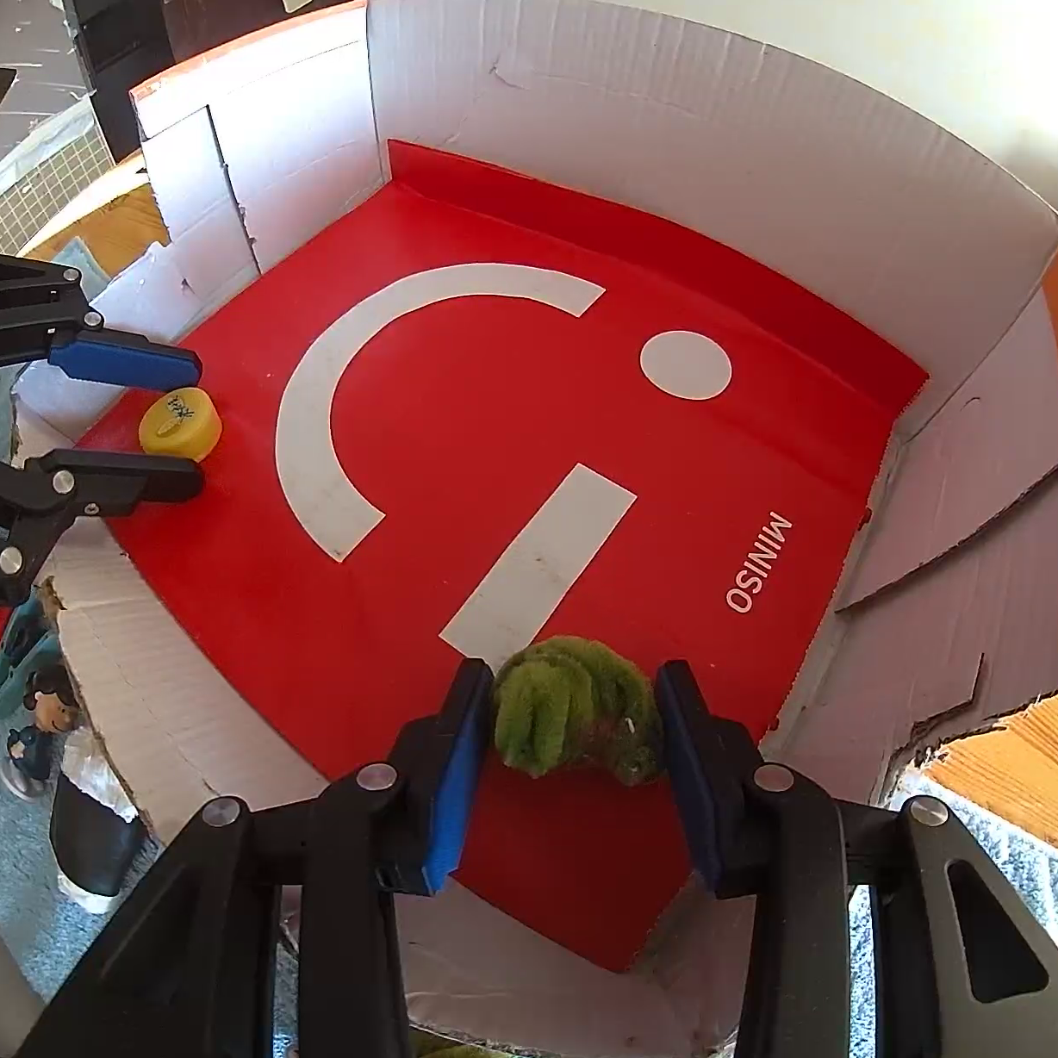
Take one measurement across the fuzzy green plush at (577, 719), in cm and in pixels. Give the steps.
Real size ≈ 2.6 cm
Endpoints: (573, 769), (585, 638)
Size in the image = √((585 − 573)² + (769 − 638)²) = 132 px
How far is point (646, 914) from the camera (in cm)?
10.2
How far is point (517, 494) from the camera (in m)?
0.15
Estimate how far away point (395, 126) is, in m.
0.18
